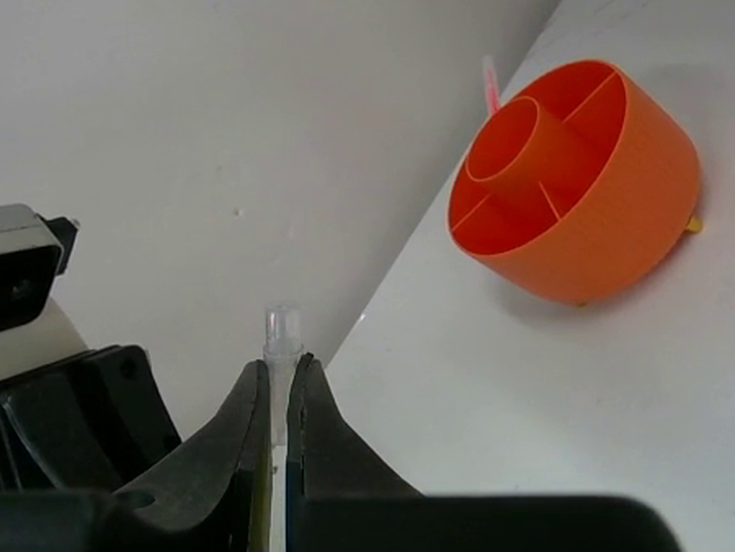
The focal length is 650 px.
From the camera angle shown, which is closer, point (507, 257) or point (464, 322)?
point (507, 257)

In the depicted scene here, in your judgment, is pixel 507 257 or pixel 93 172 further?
pixel 93 172

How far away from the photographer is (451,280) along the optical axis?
0.614 metres

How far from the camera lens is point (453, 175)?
70.4cm

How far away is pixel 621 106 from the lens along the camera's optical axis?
403mm

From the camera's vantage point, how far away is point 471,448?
1.606 feet

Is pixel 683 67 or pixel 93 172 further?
pixel 93 172

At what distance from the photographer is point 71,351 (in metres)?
0.238

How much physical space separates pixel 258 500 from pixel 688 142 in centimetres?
40.9

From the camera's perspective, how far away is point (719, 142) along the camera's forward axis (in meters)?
0.441

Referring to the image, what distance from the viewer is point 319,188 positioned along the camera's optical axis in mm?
701

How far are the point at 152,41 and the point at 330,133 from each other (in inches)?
7.84

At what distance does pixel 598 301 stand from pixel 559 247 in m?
0.093

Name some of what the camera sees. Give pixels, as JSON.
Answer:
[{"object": "pink pen", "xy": [492, 82]}, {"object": "small clear pen cap", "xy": [280, 332]}]

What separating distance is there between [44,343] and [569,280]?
0.305 metres

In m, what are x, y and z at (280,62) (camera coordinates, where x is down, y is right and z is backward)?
(-0.215, -0.089, -0.651)

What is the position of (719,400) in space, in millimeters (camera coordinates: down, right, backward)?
(67, 188, -358)

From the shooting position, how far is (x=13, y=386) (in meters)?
0.205
